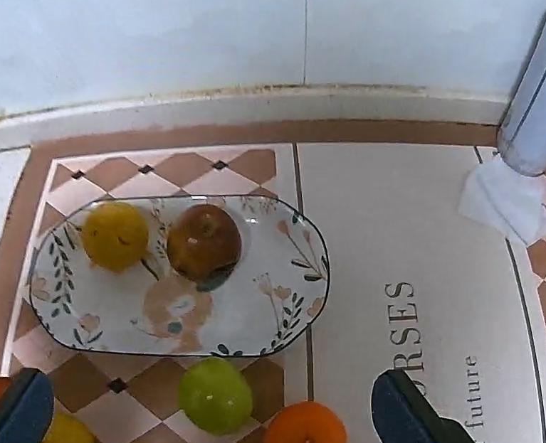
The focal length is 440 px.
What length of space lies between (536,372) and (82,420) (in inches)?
16.84

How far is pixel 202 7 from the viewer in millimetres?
394

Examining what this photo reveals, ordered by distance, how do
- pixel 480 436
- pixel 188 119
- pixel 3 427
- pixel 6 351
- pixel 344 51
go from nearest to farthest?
pixel 3 427 → pixel 480 436 → pixel 6 351 → pixel 344 51 → pixel 188 119

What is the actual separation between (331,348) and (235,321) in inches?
3.46

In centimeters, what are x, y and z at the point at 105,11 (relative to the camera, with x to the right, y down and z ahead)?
(-15.9, -21.5, 38.2)

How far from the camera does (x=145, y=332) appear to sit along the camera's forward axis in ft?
1.208

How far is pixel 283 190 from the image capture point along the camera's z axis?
466mm

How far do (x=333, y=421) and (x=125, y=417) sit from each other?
0.579 feet

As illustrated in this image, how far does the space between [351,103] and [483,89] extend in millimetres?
177

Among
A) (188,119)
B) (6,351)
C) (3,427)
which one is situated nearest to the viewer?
(3,427)

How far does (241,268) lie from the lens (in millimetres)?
407

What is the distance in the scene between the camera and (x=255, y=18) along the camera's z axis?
41.1 centimetres

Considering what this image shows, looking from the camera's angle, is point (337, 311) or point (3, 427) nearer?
point (3, 427)

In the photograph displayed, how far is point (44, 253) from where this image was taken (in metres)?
0.393

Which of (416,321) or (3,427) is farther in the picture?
(416,321)

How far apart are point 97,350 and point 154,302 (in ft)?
0.233

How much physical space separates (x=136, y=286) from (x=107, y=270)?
36 millimetres

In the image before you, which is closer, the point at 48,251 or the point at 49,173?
the point at 48,251

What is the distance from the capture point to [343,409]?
344 mm

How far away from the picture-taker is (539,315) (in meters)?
0.386

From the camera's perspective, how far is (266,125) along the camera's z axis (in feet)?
1.693

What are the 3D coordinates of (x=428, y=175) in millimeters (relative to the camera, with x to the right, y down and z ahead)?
(178, -53, 478)

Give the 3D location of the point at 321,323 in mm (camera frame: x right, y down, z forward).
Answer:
(44, 90, 386)
